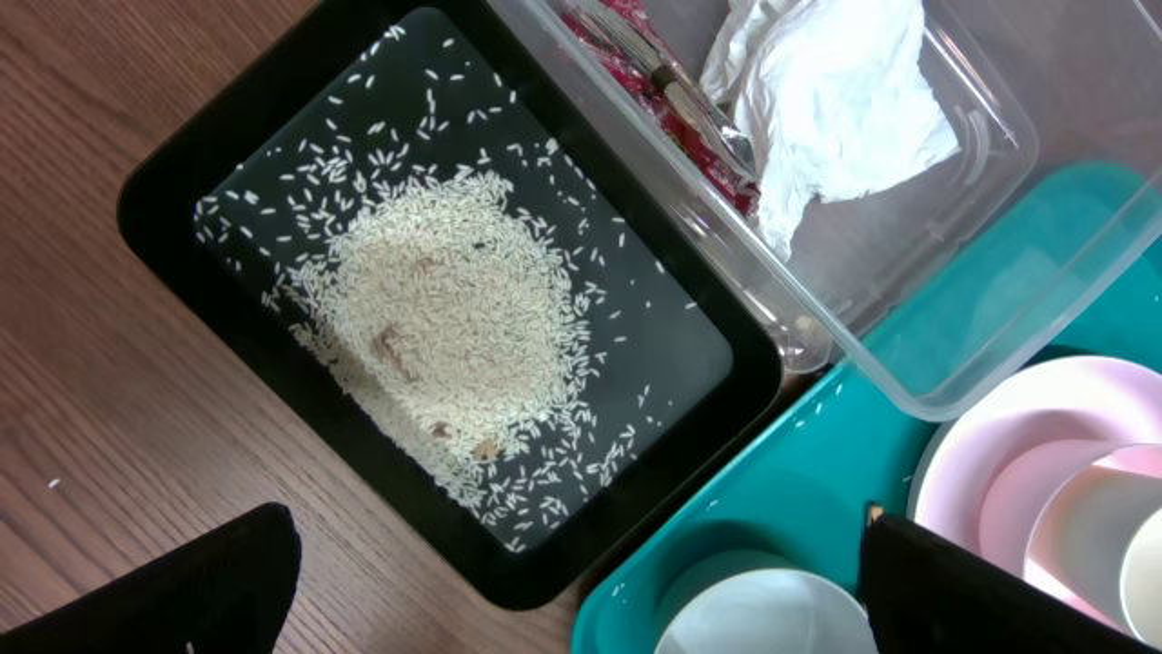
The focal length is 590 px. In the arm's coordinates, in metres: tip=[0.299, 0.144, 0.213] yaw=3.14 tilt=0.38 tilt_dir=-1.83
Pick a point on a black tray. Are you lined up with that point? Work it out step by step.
Black tray: at (227, 137)
Where the gripper would land: (540, 356)
Offset right in the image ≈ -0.148 m
Offset up in the image ≈ 0.108 m
Image right, in the arm's axes = (cos(yaw), sin(yaw)) = (cos(3.14), sin(3.14)) = (-1.000, 0.002)
Image up, in the arm's axes = (-sin(yaw), cos(yaw)) = (-0.002, -1.000)
Move = offset right × image right + offset up × image up = -0.148 × (-1.000, 0.002) + 0.108 × (-0.002, -1.000) = (0.148, -0.108) m
Target = tip + move = (0.299, 0.144) + (0.148, -0.108) = (0.447, 0.036) m
Length of the move = √(0.148² + (-0.108)²) = 0.183 m
Lined up (within 0.02 m)? 0.183 ≥ 0.02, so no
